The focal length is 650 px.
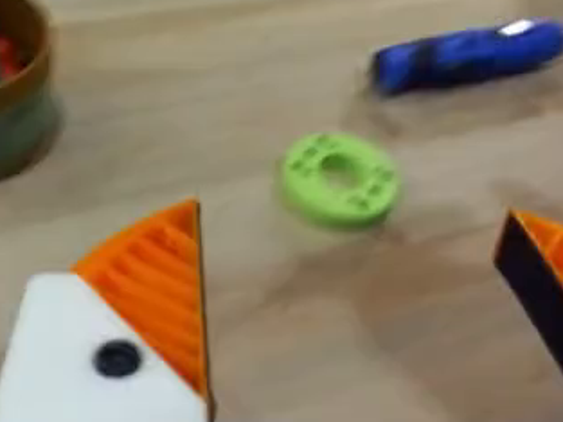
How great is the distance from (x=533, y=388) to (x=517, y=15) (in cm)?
44.0

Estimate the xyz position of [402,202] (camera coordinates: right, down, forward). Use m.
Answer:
(0.093, -0.007, 0.531)

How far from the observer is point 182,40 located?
2.002 feet

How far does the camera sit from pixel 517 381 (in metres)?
0.45

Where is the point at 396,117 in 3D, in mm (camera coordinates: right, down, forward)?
(100, -82, 592)

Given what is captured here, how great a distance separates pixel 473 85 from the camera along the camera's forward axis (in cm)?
64.0

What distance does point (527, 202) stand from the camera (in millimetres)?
556

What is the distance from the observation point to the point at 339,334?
17.57 inches

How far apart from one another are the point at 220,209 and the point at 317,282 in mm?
91

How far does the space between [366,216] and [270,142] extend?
108 millimetres

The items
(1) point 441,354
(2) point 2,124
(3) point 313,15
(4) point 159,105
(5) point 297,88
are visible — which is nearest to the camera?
(2) point 2,124

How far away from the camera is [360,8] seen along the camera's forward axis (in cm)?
69.2

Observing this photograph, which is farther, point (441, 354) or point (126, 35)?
point (126, 35)

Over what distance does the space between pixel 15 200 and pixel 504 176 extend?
39.4 cm

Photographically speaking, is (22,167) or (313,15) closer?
(22,167)

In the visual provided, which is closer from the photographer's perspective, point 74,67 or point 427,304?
point 427,304

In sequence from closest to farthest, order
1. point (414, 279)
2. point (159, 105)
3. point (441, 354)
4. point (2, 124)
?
point (2, 124)
point (441, 354)
point (414, 279)
point (159, 105)

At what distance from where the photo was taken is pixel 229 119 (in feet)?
1.82

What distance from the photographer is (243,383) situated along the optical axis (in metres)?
0.41

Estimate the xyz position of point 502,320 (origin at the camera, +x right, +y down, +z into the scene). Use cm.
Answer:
(15.2, 7.6, 47.8)

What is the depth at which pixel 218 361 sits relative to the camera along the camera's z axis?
41.8cm

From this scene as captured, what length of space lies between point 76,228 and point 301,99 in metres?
0.24

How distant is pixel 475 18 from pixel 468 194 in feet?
0.84
